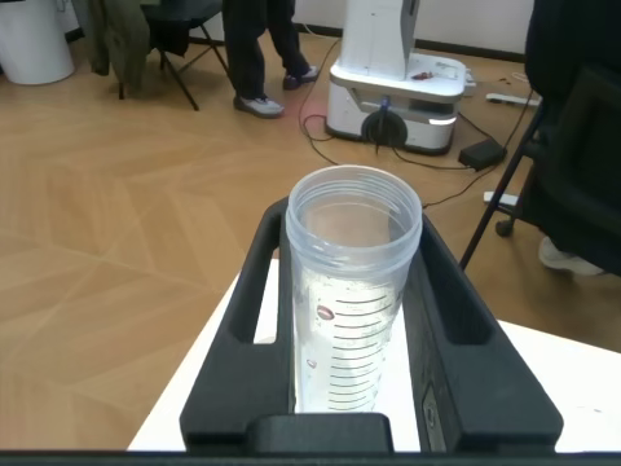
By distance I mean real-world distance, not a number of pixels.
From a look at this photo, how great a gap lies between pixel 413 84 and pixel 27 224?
5.049 ft

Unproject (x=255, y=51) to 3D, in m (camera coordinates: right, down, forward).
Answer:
(-0.250, -0.828, 1.892)

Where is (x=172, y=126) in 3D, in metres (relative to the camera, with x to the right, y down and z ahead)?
(-0.646, -0.501, 1.949)

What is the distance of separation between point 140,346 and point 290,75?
1700 millimetres

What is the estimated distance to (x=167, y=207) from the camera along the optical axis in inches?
60.21

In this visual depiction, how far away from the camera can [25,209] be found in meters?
1.492

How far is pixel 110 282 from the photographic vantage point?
126.1 centimetres

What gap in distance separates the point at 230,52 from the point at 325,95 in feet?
1.869

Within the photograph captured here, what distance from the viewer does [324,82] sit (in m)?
2.353

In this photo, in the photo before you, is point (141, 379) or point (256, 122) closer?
point (141, 379)

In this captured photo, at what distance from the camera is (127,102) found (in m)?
2.088

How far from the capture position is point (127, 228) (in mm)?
1439

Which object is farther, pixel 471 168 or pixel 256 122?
pixel 256 122

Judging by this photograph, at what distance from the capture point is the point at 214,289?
4.133 ft

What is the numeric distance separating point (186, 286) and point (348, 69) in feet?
3.691

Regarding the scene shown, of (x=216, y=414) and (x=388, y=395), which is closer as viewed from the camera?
(x=216, y=414)

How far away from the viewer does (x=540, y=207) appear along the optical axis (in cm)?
88.5
